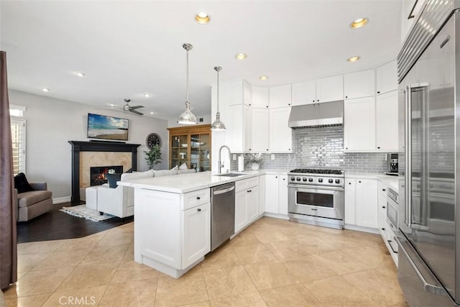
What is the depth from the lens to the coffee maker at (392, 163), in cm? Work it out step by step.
Edges: (391, 152), (391, 174)
Physical size across the line of sight ≈ 36.8 cm
Size in pixels = 174 - 152 = 22 px
Focal length ≈ 200 px
Depth = focal length * physical size / size in pixels = 200 * 36.8 / 22 = 334.5 cm
